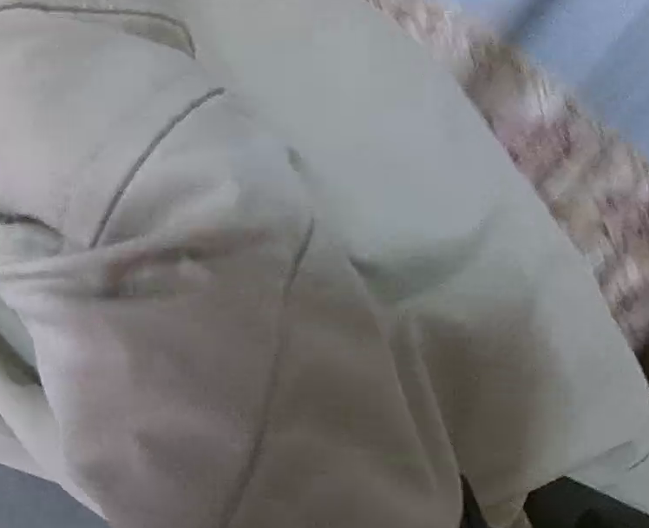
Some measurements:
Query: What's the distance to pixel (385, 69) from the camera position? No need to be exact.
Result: 141 millimetres.
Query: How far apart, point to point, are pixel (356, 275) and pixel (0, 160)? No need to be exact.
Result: 79 millimetres.
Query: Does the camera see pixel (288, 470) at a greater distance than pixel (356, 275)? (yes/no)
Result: No.
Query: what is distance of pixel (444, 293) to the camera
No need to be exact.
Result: 117 millimetres.
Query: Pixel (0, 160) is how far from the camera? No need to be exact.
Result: 96 millimetres.
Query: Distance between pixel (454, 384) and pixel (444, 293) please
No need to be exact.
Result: 20 millimetres.
